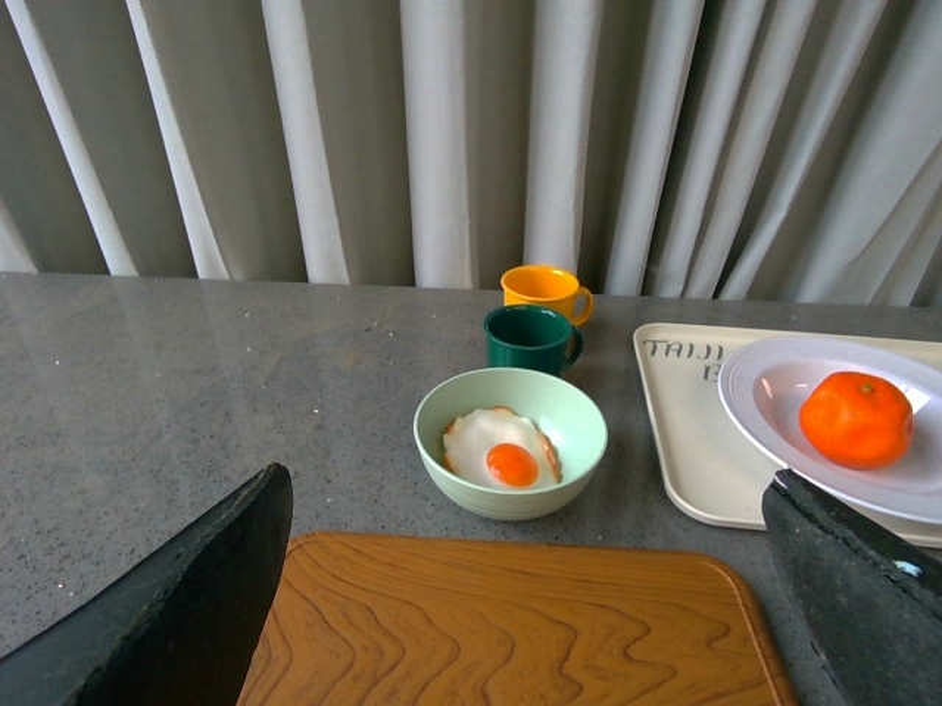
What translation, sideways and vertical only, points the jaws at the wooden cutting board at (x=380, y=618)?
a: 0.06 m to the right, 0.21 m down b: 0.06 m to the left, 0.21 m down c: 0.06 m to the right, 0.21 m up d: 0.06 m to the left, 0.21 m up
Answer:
b
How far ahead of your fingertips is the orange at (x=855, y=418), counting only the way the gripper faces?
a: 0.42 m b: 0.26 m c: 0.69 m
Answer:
b
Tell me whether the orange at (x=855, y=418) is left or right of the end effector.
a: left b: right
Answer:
b
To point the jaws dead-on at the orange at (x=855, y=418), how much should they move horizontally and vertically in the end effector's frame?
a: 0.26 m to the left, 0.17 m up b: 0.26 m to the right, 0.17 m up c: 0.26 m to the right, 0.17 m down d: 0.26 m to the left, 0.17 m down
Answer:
c
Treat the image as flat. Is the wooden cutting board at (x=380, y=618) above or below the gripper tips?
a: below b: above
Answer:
a
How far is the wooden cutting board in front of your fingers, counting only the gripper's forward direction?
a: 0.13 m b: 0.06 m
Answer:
a
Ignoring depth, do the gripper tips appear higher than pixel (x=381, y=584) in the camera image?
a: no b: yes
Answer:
b
